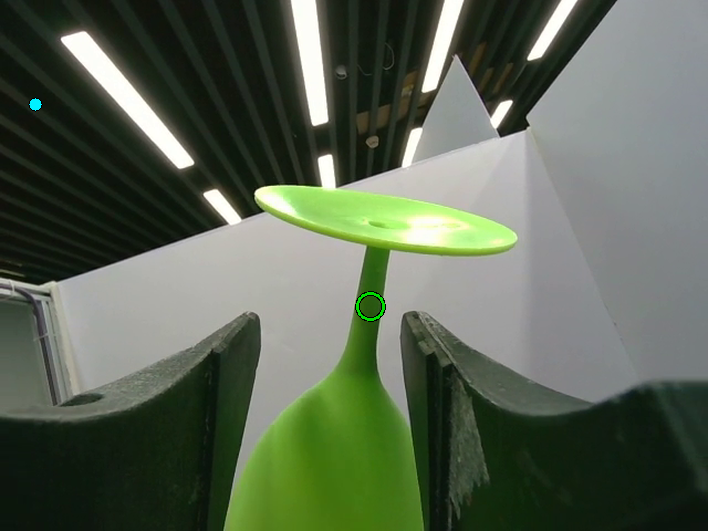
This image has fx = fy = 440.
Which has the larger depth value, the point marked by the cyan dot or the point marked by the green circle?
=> The point marked by the cyan dot
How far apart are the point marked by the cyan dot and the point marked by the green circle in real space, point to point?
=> Around 2.35 m
